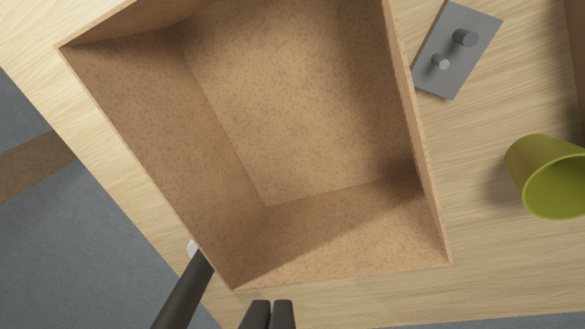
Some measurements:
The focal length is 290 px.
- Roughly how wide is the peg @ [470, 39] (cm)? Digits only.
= 1.4
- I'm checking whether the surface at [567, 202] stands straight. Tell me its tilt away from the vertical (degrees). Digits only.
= 10
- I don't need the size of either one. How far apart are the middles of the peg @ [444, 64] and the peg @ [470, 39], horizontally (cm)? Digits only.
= 3.1
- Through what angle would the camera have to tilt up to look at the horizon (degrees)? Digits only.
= 58
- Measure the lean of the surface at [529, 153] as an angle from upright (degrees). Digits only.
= 10
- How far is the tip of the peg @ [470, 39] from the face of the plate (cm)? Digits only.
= 3.7
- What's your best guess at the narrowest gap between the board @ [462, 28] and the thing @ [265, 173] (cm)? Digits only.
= 0.7
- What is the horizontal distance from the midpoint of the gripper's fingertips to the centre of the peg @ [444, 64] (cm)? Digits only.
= 12.1
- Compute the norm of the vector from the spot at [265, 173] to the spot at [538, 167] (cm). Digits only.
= 34.9
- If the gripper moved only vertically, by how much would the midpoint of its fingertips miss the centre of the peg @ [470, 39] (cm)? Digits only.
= 14.5
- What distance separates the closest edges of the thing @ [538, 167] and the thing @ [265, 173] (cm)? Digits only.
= 9.6
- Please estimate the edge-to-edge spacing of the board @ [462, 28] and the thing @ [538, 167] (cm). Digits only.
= 10.6
